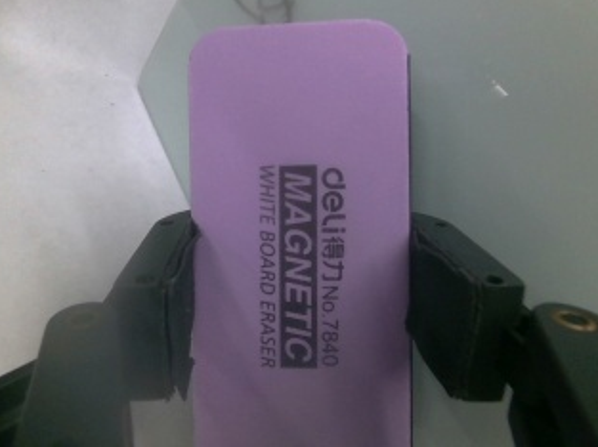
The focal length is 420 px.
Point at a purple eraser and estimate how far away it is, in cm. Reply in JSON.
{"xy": [299, 85], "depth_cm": 8.3}
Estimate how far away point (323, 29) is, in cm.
8.2
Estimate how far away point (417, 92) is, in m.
0.11
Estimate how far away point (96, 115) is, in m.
0.20
